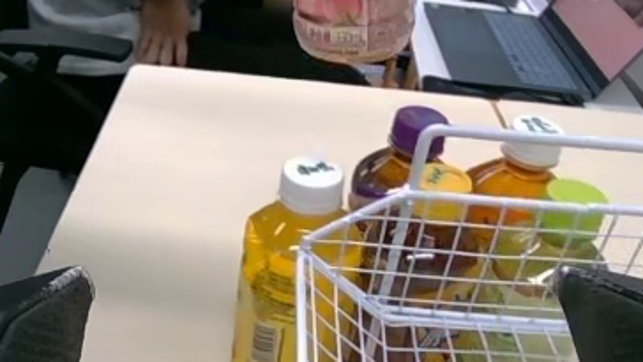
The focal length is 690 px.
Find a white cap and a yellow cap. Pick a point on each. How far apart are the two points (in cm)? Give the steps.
White cap: at (311, 189), depth: about 33.2 cm
Yellow cap: at (440, 177), depth: about 34.2 cm
Offset in the image plane: about 6.5 cm
Depth offset = 34.2 - 33.2 = 1.0 cm
Distance = sqrt(offset in the image plane^2 + depth offset^2) = sqrt(6.5^2 + 1.0^2) = 6.6 cm
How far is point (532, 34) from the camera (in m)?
1.159
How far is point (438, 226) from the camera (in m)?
0.322
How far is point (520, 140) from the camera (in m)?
0.356
